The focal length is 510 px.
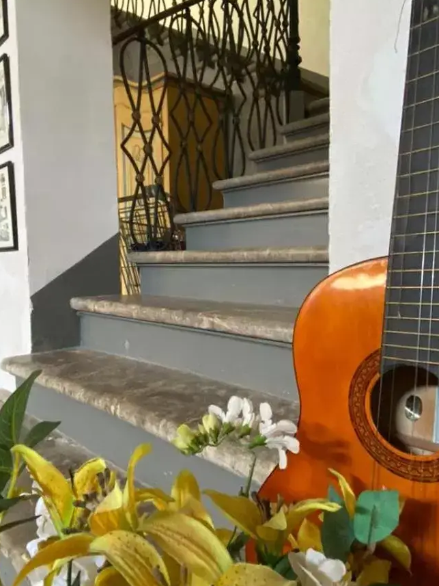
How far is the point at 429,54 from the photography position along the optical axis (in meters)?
0.68

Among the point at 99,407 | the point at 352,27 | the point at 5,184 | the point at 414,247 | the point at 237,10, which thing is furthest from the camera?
the point at 237,10

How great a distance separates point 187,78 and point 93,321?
2445mm

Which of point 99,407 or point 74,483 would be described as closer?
point 74,483

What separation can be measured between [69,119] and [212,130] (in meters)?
2.07

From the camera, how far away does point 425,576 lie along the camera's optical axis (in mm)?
545

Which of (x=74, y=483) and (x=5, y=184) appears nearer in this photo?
(x=74, y=483)

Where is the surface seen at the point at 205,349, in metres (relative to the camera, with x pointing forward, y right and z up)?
(1.26, -0.04, -0.14)

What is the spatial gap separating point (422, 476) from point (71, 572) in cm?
41

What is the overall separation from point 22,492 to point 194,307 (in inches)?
41.1

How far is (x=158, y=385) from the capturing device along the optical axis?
1.21 metres

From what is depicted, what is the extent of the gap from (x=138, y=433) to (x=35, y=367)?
48 centimetres

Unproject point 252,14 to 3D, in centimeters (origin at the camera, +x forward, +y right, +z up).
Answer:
(318, 20, 175)

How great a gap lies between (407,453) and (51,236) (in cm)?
133

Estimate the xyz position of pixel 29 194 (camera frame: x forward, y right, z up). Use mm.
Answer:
(1577, -610, 314)

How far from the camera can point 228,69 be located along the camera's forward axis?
2.98m

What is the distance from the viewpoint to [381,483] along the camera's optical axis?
1.96ft

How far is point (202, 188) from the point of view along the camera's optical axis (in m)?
3.50

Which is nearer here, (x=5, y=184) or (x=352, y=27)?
(x=352, y=27)

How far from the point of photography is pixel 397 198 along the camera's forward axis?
2.24 feet

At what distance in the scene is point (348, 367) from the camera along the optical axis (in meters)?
0.66

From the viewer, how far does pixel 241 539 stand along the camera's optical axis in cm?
33

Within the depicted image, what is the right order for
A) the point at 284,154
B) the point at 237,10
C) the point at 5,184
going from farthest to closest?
1. the point at 237,10
2. the point at 284,154
3. the point at 5,184
